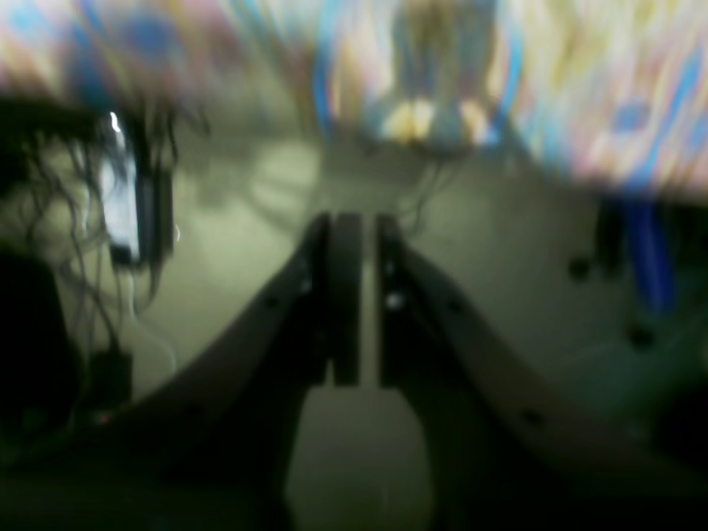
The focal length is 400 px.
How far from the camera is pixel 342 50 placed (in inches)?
6.42

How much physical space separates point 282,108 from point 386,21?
0.177 ft

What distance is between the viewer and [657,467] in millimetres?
47

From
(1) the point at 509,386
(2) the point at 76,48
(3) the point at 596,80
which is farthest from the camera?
(3) the point at 596,80

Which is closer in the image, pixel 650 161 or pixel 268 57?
pixel 268 57

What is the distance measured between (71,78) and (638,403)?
0.383 m

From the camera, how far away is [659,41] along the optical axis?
17.6 centimetres

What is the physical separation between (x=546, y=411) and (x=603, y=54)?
186mm

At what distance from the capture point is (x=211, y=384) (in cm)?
6.2

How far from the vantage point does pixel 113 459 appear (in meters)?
0.049

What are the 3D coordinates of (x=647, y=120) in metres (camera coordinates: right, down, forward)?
(0.141, -0.069, 0.190)

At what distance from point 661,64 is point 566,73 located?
46 mm

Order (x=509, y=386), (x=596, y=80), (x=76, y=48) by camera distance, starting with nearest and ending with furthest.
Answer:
(x=509, y=386)
(x=76, y=48)
(x=596, y=80)

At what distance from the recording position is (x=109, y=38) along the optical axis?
151 mm

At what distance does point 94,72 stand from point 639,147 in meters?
0.244

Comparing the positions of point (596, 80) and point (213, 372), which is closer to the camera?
point (213, 372)

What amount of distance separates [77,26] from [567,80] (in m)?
0.199

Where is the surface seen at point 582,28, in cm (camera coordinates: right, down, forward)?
(9.8, -10.2, 17.1)

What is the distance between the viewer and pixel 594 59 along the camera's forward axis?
177mm

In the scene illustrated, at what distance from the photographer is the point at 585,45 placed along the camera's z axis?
6.83 inches

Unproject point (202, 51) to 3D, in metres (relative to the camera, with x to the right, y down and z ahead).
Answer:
(-0.059, -0.083, 0.157)

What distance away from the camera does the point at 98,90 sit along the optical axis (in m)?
0.158

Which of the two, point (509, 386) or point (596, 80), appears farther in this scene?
point (596, 80)
